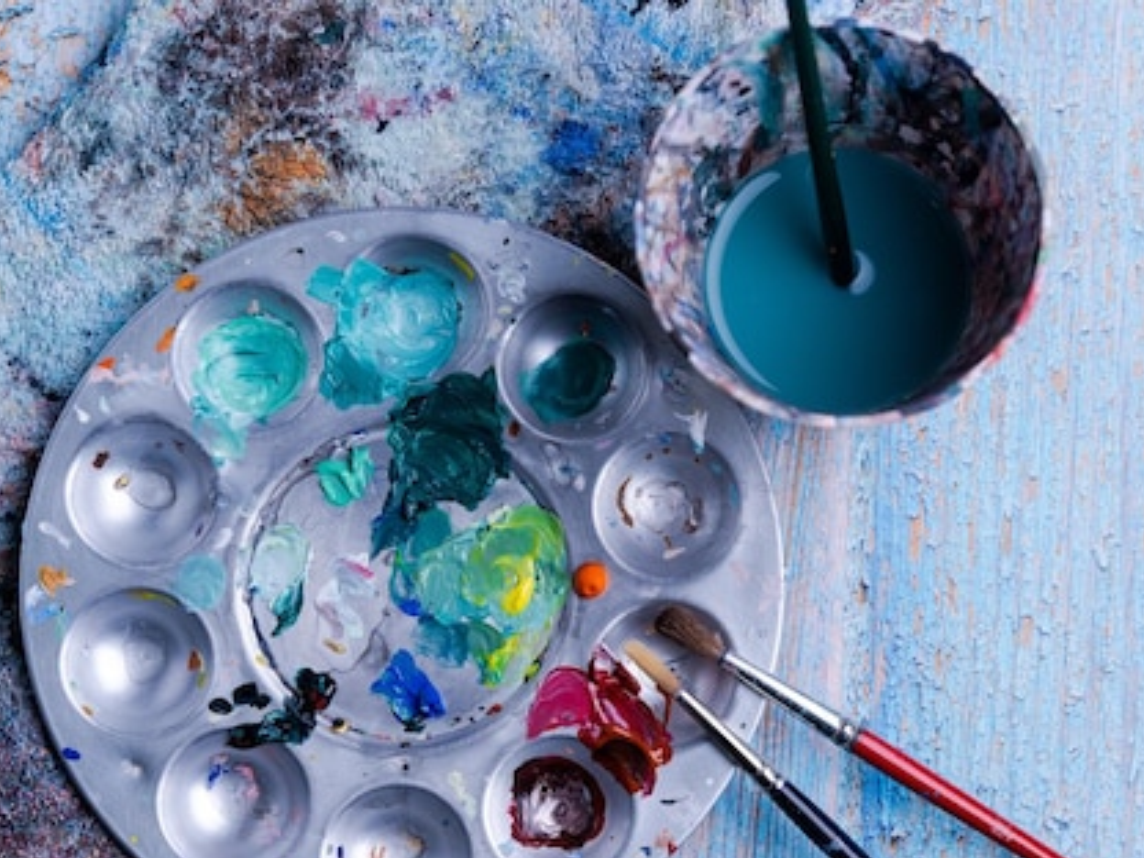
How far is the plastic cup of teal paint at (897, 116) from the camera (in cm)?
76.4
